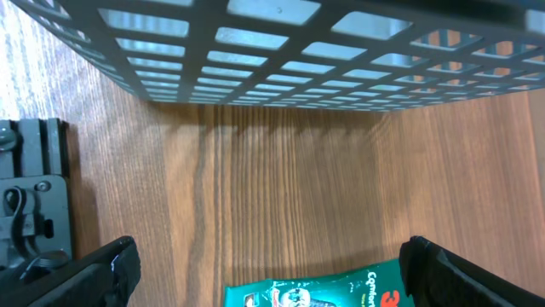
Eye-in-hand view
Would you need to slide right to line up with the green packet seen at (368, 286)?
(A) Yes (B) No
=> (A)
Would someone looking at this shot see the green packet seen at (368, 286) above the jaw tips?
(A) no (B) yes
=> (A)
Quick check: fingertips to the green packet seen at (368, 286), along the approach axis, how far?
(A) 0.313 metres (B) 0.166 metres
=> (B)
